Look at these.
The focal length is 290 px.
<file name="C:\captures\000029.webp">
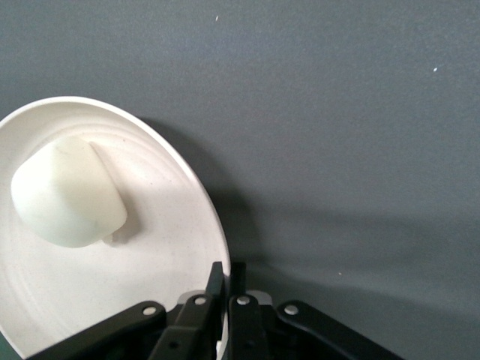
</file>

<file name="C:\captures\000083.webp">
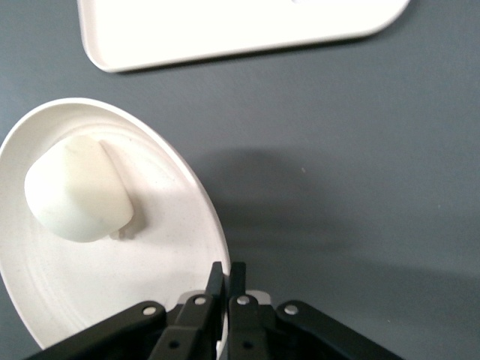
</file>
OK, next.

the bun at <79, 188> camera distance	160 millimeters
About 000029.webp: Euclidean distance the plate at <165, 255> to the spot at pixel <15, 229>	117 millimeters
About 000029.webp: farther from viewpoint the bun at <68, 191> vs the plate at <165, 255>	the plate
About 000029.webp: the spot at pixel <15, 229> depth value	205 millimeters
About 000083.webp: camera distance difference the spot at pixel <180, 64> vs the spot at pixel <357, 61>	52 millimeters
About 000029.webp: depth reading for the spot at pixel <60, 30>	182 millimeters
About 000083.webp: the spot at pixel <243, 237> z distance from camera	288 millimeters
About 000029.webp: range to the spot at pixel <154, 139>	142 millimeters
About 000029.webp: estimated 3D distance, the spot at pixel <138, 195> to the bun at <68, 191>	37 millimeters
